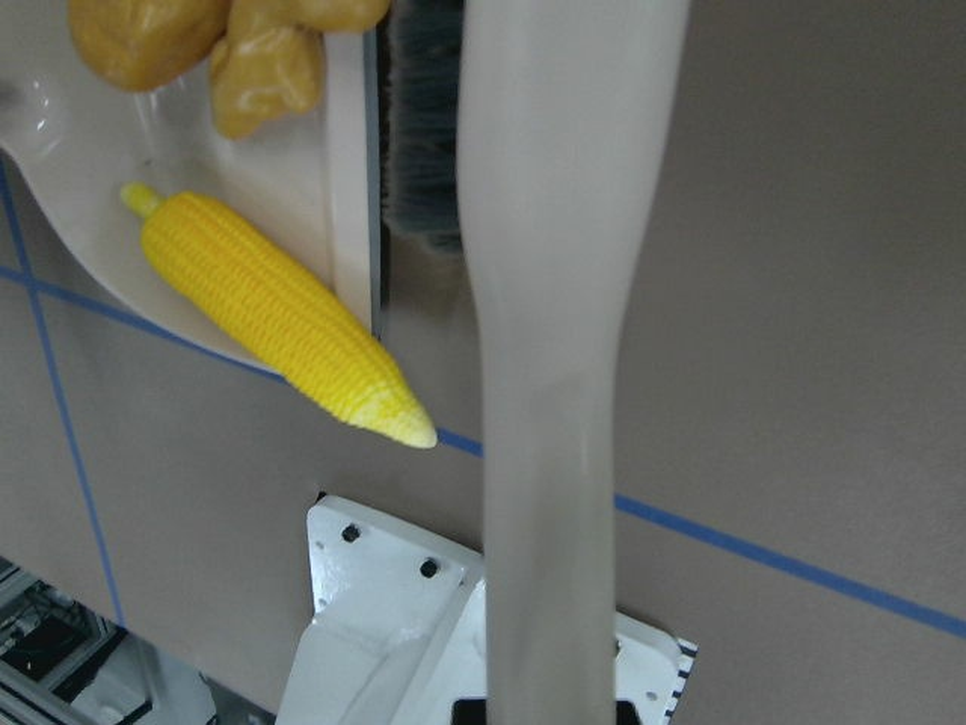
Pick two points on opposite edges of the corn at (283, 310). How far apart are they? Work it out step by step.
Real size ≈ 4.7 cm
Endpoints: (251, 351), (311, 275)
Apparent size = √((311 - 251)² + (351 - 275)²) = 97 px
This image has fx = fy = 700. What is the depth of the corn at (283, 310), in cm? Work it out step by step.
Distance from the camera = focal length · real size / apparent size = 700 · 4.7 / 97 = 33.9 cm
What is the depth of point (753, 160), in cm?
27.0
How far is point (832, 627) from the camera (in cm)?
35.3
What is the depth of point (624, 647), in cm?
40.4
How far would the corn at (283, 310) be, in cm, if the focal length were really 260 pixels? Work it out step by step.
Distance from the camera = focal length · real size / apparent size = 260 · 4.7 / 97 = 12.6 cm
